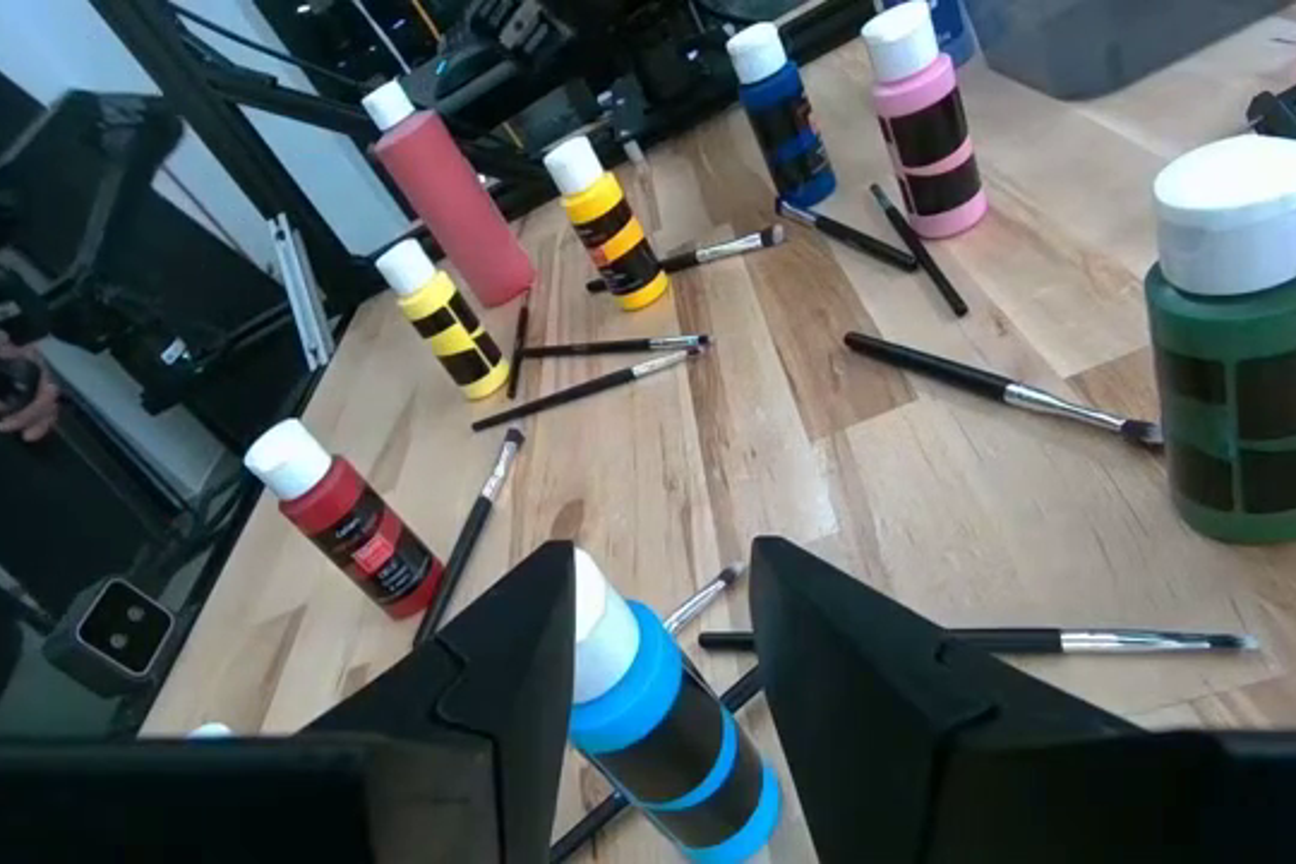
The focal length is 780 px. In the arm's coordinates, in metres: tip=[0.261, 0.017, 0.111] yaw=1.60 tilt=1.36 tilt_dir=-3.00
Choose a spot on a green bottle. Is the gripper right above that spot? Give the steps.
Green bottle: pixel (1244, 279)
Spot straight below the gripper: below the picture
Gap right in the picture ≈ 0.112 m
Gap up in the picture ≈ 0.068 m
Picture right, in the arm's axes = (cos(yaw), sin(yaw)) = (cos(1.60), sin(1.60)) = (-0.029, 1.000)
Picture up, in the arm's axes = (-sin(yaw), cos(yaw)) = (-1.000, -0.029)
Move = gap right * picture right + gap up * picture up = 0.112 * (-0.029, 1.000) + 0.068 * (-1.000, -0.029) = (-0.071, 0.110) m
New position = tip + move = (0.261, 0.017) + (-0.071, 0.110) = (0.190, 0.127) m
Distance to move = sqrt((-0.071)^2 + 0.110^2) = 0.131 m
Lined up (within 0.02 m)? 0.131 >= 0.02, so no
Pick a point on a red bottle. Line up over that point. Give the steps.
Red bottle: pixel (337, 512)
Spot straight below the gripper: below the picture
Gap right in the picture ≈ -0.168 m
Gap up in the picture ≈ 0.166 m
Picture right, in the arm's axes = (cos(yaw), sin(yaw)) = (cos(1.60), sin(1.60)) = (-0.029, 1.000)
Picture up, in the arm's axes = (-sin(yaw), cos(yaw)) = (-1.000, -0.029)
Move = gap right * picture right + gap up * picture up = -0.168 * (-0.029, 1.000) + 0.166 * (-1.000, -0.029) = (-0.161, -0.173) m
New position = tip + move = (0.261, 0.017) + (-0.161, -0.173) = (0.100, -0.156) m
Distance to move = sqrt((-0.161)^2 + (-0.173)^2) = 0.236 m
Lined up already (within 0.02 m)? 0.236 >= 0.02, so no
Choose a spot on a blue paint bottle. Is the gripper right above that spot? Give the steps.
Blue paint bottle: pixel (774, 99)
Spot straight below the gripper: below the picture
Gap right in the picture ≈ 0.067 m
Gap up in the picture ≈ 0.365 m
Picture right, in the arm's axes = (cos(yaw), sin(yaw)) = (cos(1.60), sin(1.60)) = (-0.029, 1.000)
Picture up, in the arm's axes = (-sin(yaw), cos(yaw)) = (-1.000, -0.029)
Move = gap right * picture right + gap up * picture up = 0.067 * (-0.029, 1.000) + 0.365 * (-1.000, -0.029) = (-0.367, 0.056) m
New position = tip + move = (0.261, 0.017) + (-0.367, 0.056) = (-0.106, 0.073) m
Distance to move = sqrt((-0.367)^2 + 0.056^2) = 0.371 m
Lined up (within 0.02 m)? 0.371 >= 0.02, so no
